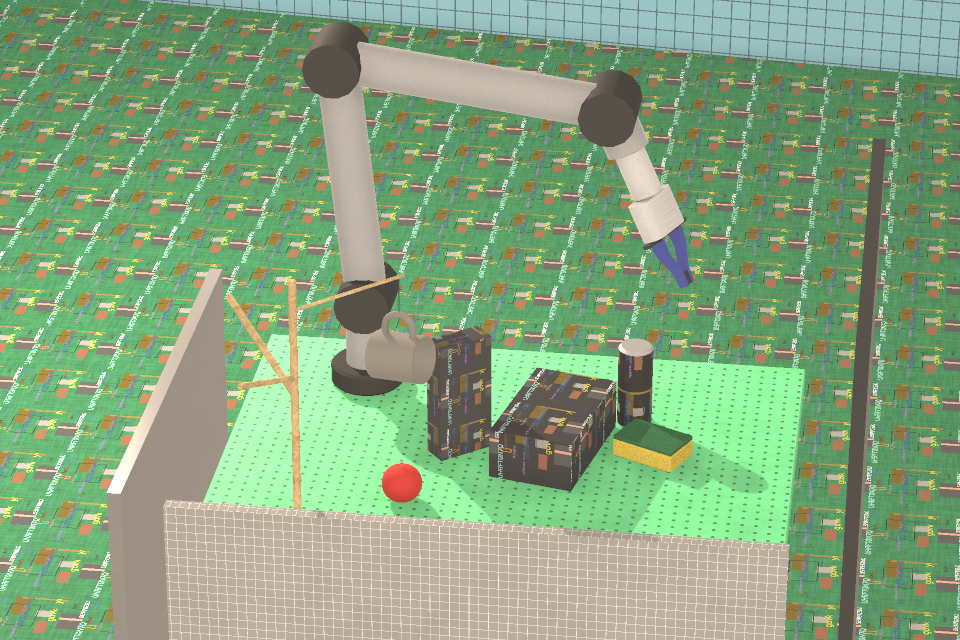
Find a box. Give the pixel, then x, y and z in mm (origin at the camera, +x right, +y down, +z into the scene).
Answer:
[460,394], at (-29, 111, 5185)

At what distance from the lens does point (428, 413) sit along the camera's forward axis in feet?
17.11

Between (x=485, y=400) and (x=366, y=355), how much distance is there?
1.321 ft

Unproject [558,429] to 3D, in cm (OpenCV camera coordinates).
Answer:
(11.6, 16.2, 514.2)

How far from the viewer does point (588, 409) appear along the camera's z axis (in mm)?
5197

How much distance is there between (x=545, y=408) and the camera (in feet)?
17.06

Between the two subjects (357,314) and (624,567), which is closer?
(624,567)

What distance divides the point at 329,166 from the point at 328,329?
1704 mm

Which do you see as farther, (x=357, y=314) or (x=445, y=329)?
(x=445, y=329)

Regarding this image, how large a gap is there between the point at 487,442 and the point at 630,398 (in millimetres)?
228

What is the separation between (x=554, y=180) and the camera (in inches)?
298.60

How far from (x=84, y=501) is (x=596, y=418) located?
1.46m

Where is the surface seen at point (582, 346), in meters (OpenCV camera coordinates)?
(0.203, 0.053, 6.890)

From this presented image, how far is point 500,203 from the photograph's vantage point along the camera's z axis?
7479 millimetres

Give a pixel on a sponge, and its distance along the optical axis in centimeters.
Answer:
(652, 445), 519.2 centimeters

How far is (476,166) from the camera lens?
7648 mm

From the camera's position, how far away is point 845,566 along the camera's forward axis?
4813 mm

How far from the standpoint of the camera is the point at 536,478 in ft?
16.89

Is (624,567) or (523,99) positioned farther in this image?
(523,99)
